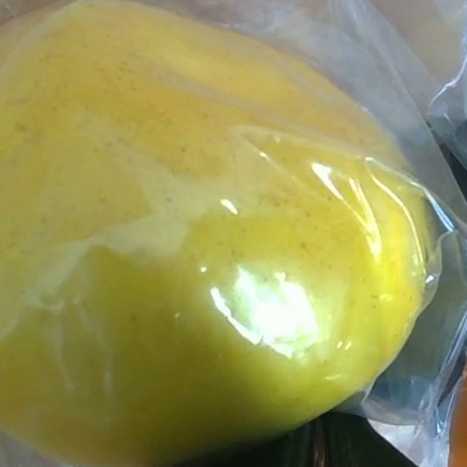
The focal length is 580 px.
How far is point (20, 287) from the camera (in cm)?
7.5
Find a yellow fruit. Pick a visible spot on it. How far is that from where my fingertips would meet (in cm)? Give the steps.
Where the fingertips would meet: pixel (314, 388), depth ≈ 14.9 cm
Yellow fruit: pixel (161, 232), depth ≈ 7.6 cm
Ahead = object depth - fingertip depth = 7.6 - 14.9 = -7.3 cm
Right of the fingertips ≈ -2.0 cm
Down from the fingertips ≈ -2.9 cm
Straight-line distance = √(ahead² + right² + down²) = √((-7.3)² + (-2.0)² + (-2.9)²) = 8.1 cm
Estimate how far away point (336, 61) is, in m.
0.13
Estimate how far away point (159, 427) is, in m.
0.08
